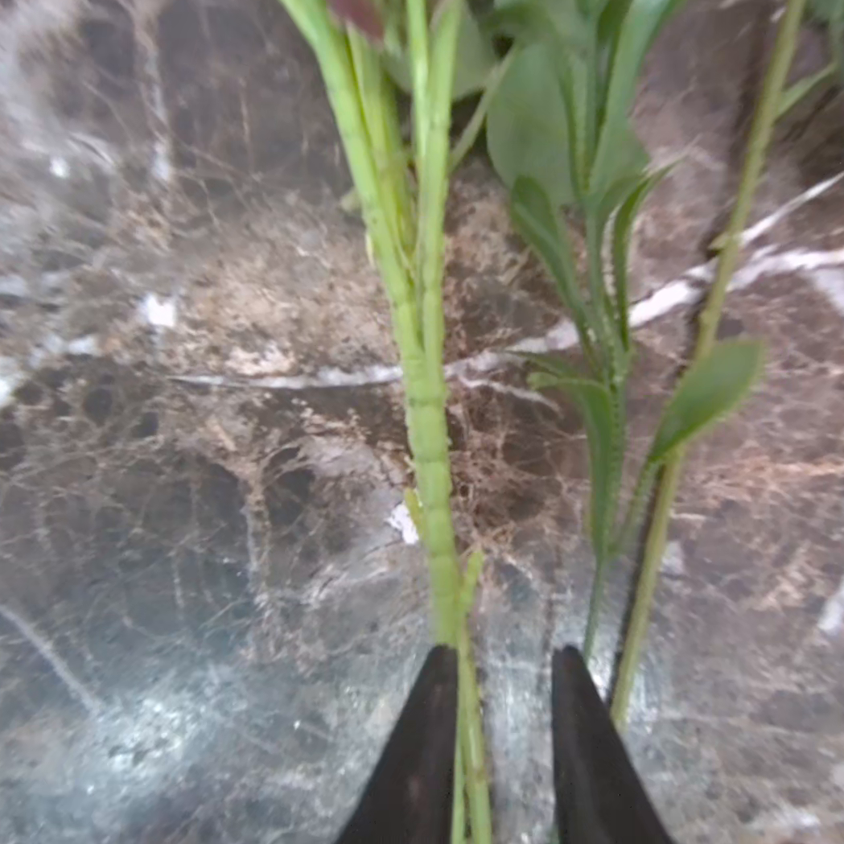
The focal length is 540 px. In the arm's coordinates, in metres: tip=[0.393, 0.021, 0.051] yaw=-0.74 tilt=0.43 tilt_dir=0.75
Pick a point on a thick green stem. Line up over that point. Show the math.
Thick green stem: pixel (766, 116)
Where the gripper would land: (497, 574)
Offset right in the picture: about 0.066 m
Offset up in the picture: about 0.108 m
Picture right, in the arm's axes = (cos(yaw), sin(yaw)) = (cos(-0.74), sin(-0.74)) = (0.738, -0.674)
Picture up, in the arm's axes = (-sin(yaw), cos(yaw)) = (0.674, 0.738)
Move = offset right * picture right + offset up * picture up = 0.066 * (0.738, -0.674) + 0.108 * (0.674, 0.738) = (0.122, 0.035) m
Goal = tip + move = (0.393, 0.021) + (0.122, 0.035) = (0.515, 0.056) m
Distance to move = sqrt(0.122^2 + 0.035^2) = 0.127 m
Already lined up (within 0.02 m)? 0.127 >= 0.02, so no
